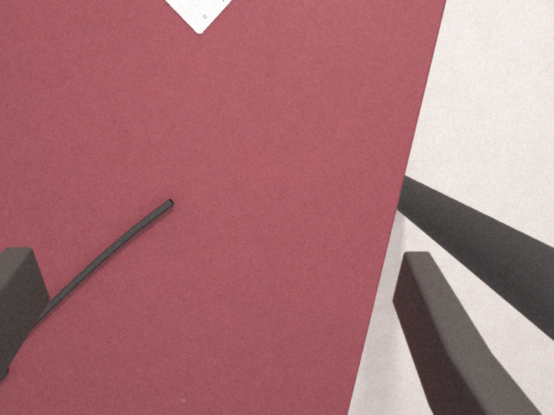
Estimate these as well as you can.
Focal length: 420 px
Is the target, the point at (x=375, y=174), left or right of where the fingers are? Return JSON.

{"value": "right"}

Are the jaws nearer the point at (x=159, y=342) or the point at (x=317, y=132)? Return JSON.

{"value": "point at (x=317, y=132)"}

From where this photo was taken, how far away is the point at (x=375, y=174) (cm)? Return JSON.

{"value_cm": 35}

